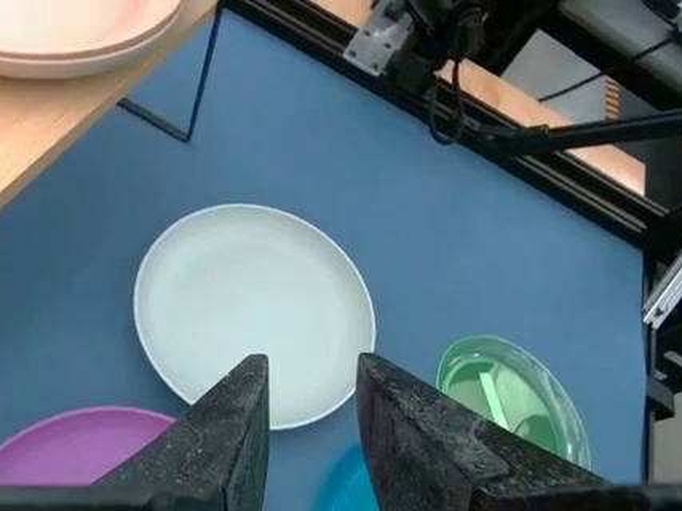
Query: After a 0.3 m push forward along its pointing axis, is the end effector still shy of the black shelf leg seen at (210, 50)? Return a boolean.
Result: True
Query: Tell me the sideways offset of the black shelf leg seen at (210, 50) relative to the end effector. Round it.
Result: My estimate is 0.07 m left.
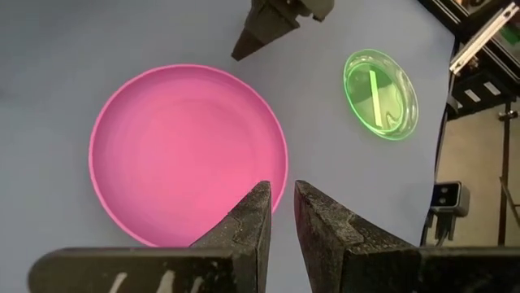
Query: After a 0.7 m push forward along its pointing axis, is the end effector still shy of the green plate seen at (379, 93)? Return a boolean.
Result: False
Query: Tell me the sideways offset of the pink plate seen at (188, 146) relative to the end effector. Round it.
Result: My estimate is 0.09 m left.
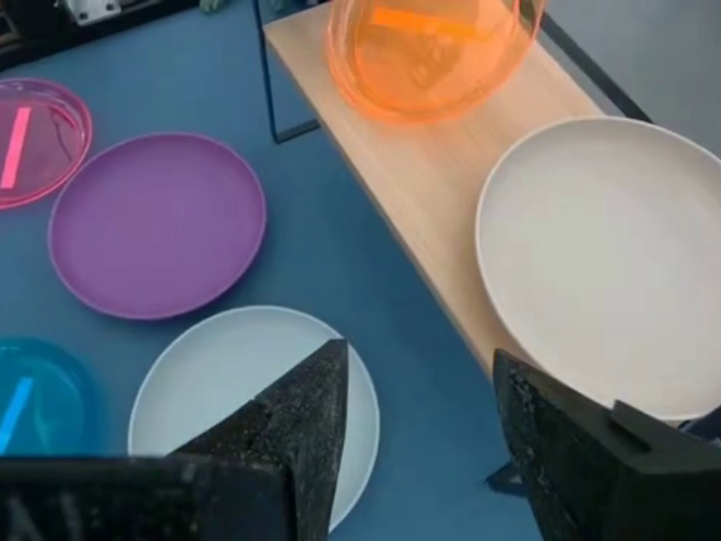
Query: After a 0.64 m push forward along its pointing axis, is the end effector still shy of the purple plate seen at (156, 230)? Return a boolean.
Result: False
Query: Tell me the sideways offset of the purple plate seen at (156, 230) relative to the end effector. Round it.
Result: My estimate is 0.21 m left.
